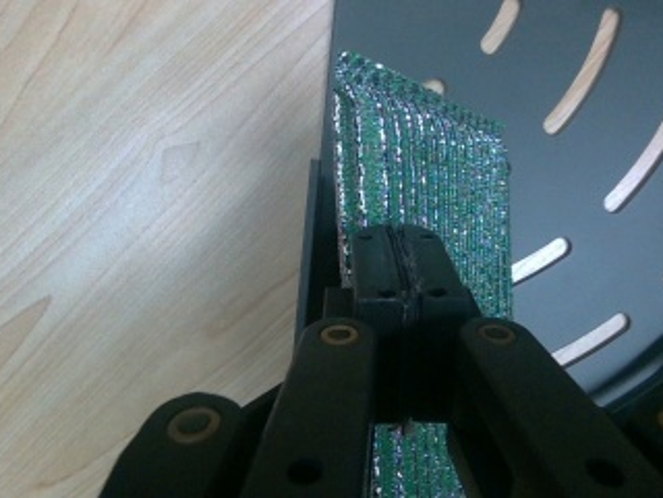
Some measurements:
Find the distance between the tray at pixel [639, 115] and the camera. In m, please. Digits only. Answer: 0.17
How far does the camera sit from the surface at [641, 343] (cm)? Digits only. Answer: 18
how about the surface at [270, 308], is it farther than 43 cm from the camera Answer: no
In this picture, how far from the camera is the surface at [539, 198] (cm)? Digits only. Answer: 18
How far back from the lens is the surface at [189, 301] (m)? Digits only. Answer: 0.18
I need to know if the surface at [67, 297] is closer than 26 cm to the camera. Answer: yes
